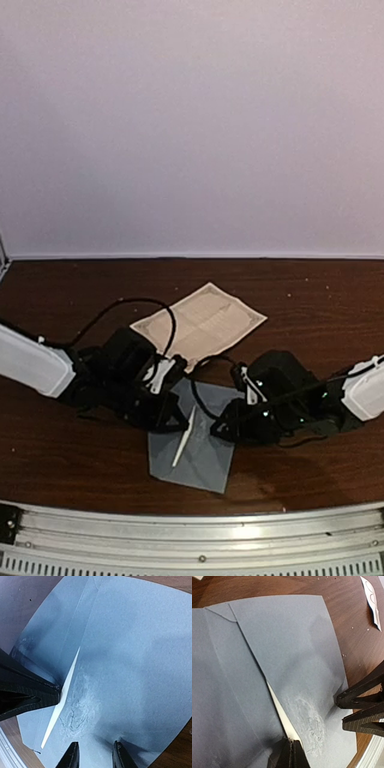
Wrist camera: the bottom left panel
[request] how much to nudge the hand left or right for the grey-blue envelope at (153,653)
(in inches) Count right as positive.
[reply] 1.2
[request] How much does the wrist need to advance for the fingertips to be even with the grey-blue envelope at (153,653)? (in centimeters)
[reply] 1.3
